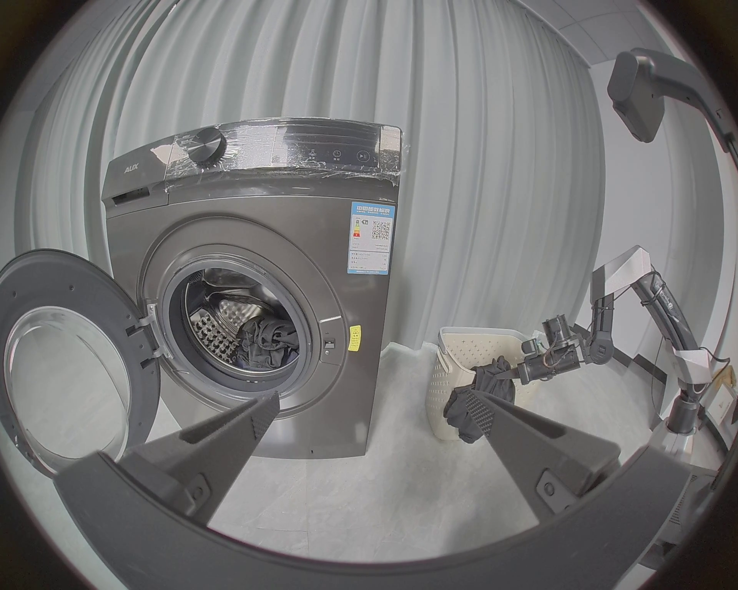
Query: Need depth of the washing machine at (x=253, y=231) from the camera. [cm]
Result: Somewhere near 27.6 centimeters.
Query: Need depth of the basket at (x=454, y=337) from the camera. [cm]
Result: Somewhere near 71.8 centimeters.
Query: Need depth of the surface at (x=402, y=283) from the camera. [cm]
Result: Somewhere near 106.1 centimeters.
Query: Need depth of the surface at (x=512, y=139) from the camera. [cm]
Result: Somewhere near 76.1 centimeters.
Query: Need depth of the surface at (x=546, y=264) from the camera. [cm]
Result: Somewhere near 114.3 centimeters.
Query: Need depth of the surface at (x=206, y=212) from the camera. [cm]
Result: Somewhere near 24.5 centimeters.
